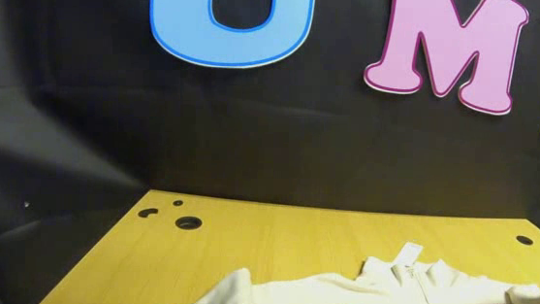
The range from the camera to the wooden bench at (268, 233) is 0.58 metres.
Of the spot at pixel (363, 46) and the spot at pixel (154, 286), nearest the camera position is the spot at pixel (154, 286).
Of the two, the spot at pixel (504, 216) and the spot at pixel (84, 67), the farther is the spot at pixel (504, 216).
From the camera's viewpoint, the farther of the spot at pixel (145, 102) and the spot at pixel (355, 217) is the spot at pixel (355, 217).
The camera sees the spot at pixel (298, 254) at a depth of 0.51 metres.
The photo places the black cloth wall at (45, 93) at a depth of 0.55 metres.
